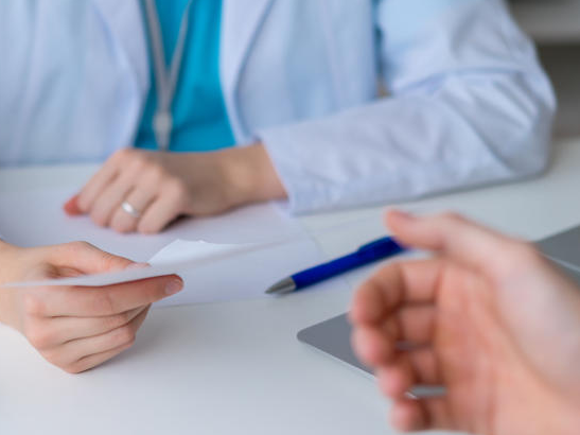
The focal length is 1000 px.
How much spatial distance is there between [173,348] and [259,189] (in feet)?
0.88

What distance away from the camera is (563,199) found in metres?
0.96

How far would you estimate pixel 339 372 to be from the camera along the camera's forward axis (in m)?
0.67

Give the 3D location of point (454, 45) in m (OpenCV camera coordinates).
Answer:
(0.18, -0.19, 1.09)

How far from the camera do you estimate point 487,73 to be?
1.09m

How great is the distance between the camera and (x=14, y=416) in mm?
612

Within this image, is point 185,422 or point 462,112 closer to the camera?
point 185,422

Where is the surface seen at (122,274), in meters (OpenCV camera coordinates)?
(-0.10, 0.03, 0.59)

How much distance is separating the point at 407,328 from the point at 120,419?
20cm

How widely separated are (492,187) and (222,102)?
36 cm

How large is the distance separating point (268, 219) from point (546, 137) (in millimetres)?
322

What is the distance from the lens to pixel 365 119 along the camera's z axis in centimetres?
101

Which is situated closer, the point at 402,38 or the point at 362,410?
the point at 362,410

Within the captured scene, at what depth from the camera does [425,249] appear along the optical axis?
1.64 ft

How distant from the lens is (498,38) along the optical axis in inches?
44.1

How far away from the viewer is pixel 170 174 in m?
0.88

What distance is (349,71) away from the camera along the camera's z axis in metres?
1.22

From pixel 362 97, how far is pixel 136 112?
0.94ft

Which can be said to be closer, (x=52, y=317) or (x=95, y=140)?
(x=52, y=317)

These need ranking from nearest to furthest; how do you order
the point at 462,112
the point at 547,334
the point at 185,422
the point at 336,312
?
the point at 547,334, the point at 185,422, the point at 336,312, the point at 462,112

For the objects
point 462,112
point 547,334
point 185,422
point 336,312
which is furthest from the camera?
point 462,112

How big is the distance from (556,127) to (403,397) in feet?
5.58

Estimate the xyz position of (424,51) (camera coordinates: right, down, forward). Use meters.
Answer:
(0.15, -0.18, 1.11)
